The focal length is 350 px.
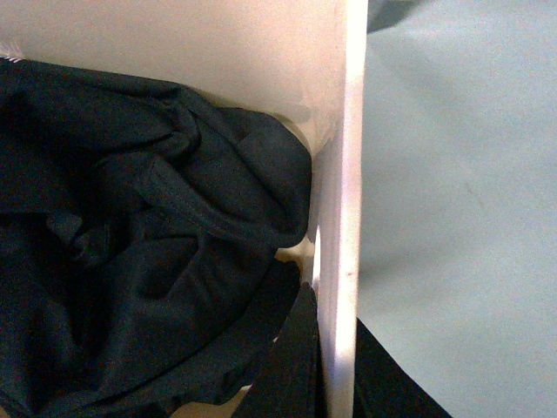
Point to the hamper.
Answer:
(345, 131)

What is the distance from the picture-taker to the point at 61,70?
20.1cm

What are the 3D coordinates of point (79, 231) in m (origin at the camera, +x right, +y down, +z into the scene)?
(-0.117, 0.011, 0.203)

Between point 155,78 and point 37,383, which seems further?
point 155,78

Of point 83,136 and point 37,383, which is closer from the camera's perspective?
point 37,383

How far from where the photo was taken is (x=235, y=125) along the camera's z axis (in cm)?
21.6

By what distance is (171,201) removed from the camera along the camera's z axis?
0.198 metres

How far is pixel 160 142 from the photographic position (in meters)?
0.210

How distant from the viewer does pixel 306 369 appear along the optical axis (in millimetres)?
66

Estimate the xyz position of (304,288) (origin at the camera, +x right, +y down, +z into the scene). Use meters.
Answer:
(0.007, 0.020, 0.094)

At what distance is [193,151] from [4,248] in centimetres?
11.4

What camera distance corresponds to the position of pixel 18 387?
0.148 metres

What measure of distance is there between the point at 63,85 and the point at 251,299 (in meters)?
0.164

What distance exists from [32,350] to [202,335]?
0.248 ft

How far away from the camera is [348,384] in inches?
2.56

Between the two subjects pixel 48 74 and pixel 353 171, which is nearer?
pixel 353 171

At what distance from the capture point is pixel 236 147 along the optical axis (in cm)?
20.7
